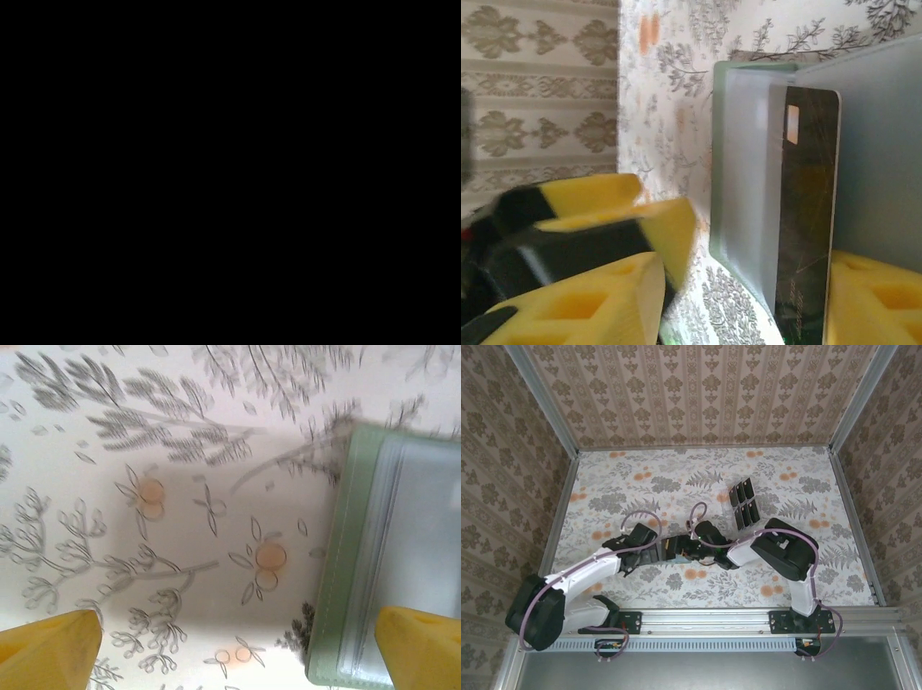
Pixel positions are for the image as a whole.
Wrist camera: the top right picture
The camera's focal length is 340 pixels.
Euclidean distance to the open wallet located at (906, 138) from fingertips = 5 centimetres
